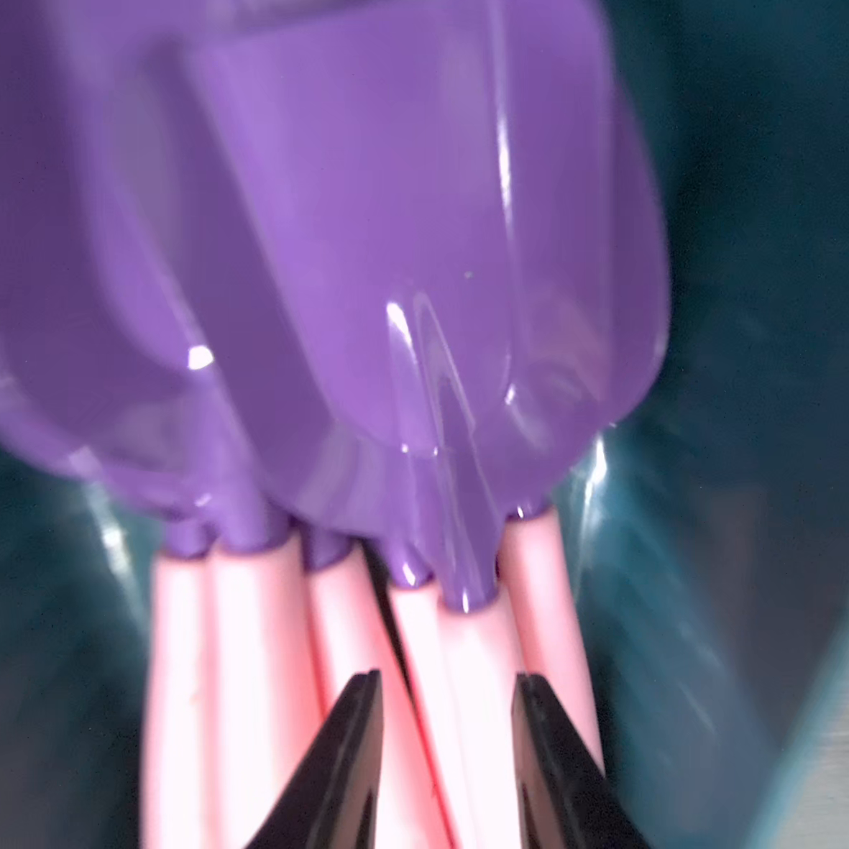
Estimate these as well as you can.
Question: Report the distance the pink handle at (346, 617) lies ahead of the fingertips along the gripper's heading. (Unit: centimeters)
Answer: Approximately 1.8cm.

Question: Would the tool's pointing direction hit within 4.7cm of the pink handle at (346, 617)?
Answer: yes

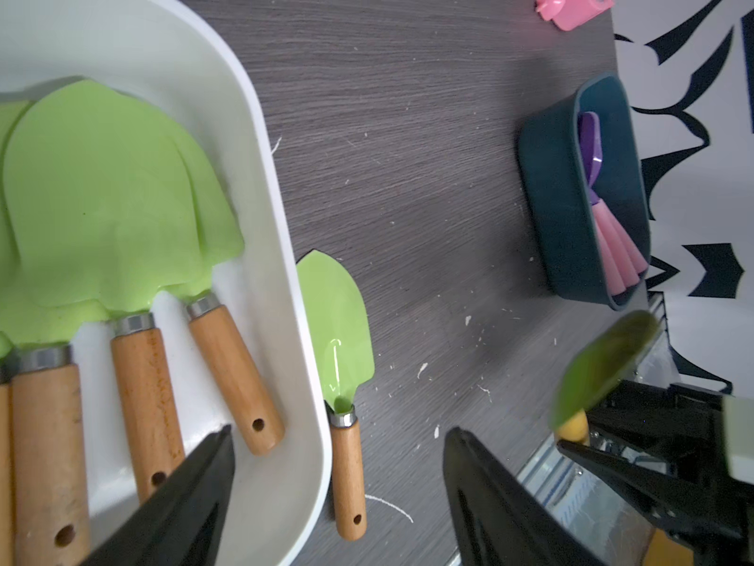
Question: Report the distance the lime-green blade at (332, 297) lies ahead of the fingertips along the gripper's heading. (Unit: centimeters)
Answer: Approximately 13.1cm.

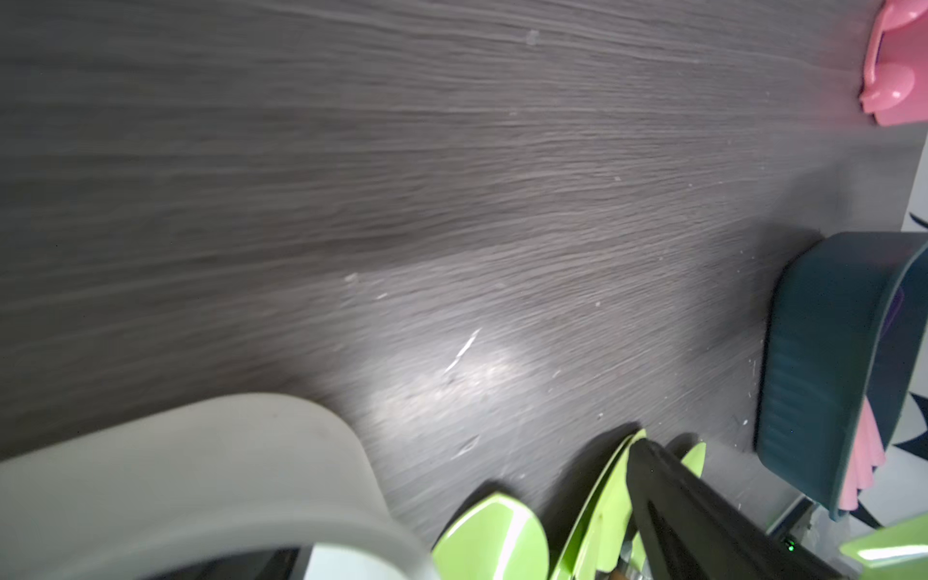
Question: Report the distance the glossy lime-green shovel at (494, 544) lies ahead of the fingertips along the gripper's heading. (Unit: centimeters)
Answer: Approximately 2.7cm.

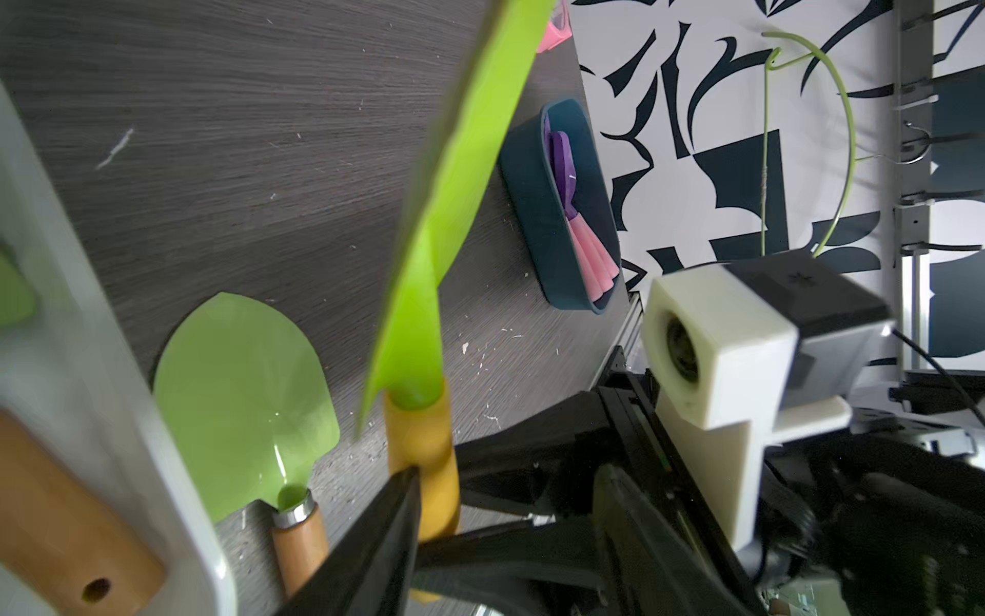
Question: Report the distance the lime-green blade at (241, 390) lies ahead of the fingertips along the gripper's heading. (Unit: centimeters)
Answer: Approximately 6.9cm.

